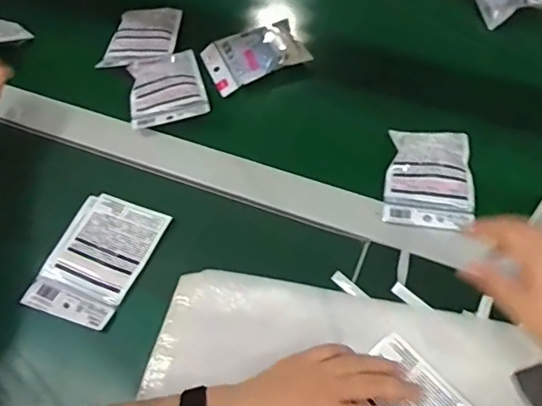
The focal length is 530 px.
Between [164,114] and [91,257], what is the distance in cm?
19.7

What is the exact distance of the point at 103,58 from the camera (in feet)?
2.361

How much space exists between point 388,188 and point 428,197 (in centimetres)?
4.5

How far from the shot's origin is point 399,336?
49.6 cm

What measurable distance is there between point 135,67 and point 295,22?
0.232m

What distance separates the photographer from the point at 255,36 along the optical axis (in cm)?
73.2

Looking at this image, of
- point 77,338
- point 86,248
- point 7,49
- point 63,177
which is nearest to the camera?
point 77,338

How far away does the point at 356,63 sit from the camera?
75.8 centimetres

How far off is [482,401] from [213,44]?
0.548 meters

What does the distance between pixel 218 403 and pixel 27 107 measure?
48.5 cm

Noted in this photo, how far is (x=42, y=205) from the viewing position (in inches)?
25.84

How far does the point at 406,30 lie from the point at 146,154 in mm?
404

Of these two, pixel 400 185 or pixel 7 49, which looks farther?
pixel 7 49

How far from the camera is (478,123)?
78.6 cm

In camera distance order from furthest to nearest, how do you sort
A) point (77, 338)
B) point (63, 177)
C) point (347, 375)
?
point (63, 177) → point (77, 338) → point (347, 375)

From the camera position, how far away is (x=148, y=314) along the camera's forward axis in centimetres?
56.3

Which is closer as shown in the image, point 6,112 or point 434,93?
point 6,112

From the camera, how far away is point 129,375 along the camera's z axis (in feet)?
1.821

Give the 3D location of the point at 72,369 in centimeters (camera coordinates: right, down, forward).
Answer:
(-19.5, 16.4, 53.3)

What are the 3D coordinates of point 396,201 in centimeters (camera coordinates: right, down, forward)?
(13.9, -0.1, 58.6)

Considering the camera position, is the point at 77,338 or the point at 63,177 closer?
the point at 77,338

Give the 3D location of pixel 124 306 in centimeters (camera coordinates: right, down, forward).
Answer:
(-14.9, 10.6, 55.0)

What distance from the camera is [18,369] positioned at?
0.515 m
